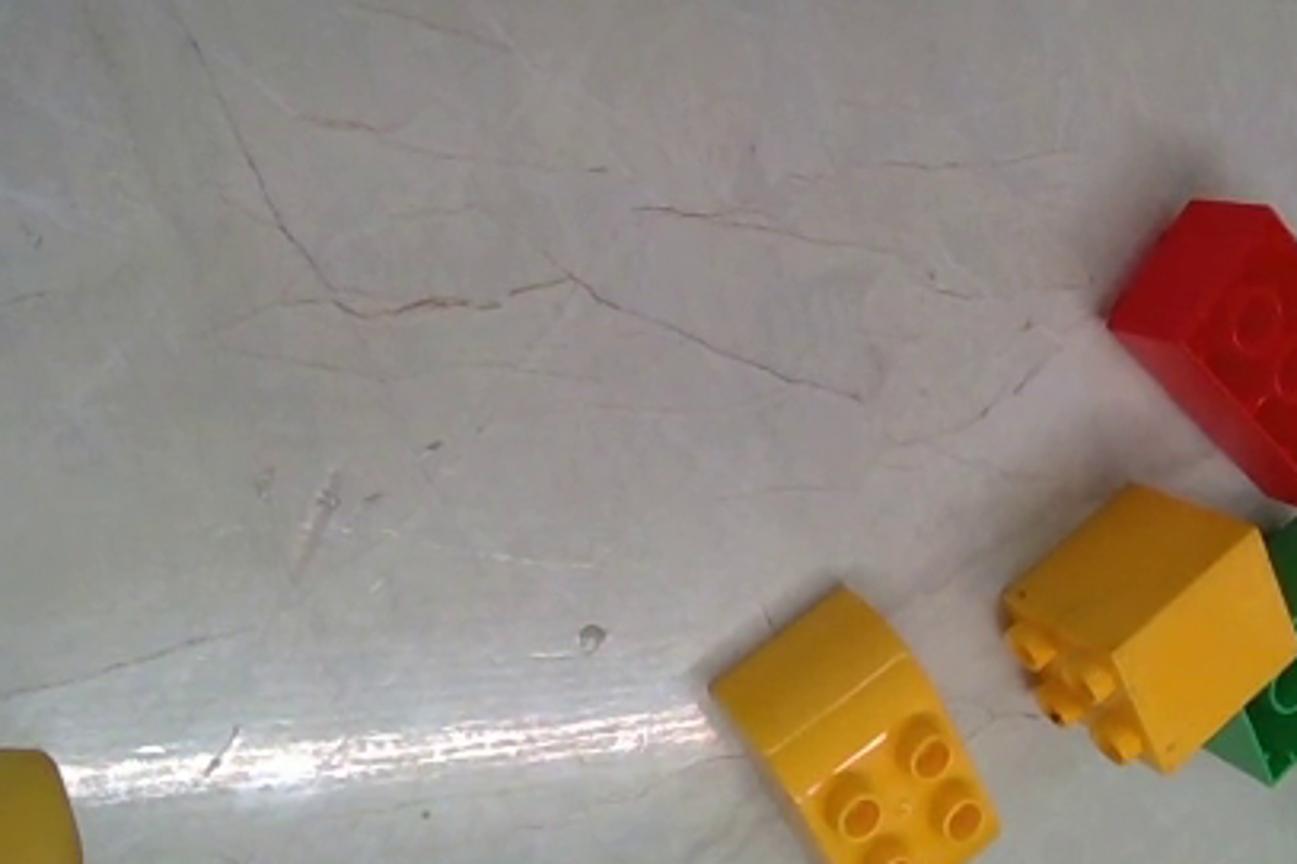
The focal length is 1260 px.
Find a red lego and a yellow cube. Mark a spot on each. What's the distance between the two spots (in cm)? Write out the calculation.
Red lego: pixel (1228, 310), depth ≈ 22.8 cm
Yellow cube: pixel (1148, 623), depth ≈ 22.2 cm
Gap across the image ≈ 5.8 cm
Depth gap = 22.8 - 22.2 = 0.6 cm
Straight-line distance = √(gap across the image² + depth gap²) = √(5.8² + 0.6²) = 5.8 cm
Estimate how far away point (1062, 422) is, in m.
0.24
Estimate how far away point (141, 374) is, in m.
0.17
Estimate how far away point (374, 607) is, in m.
0.19
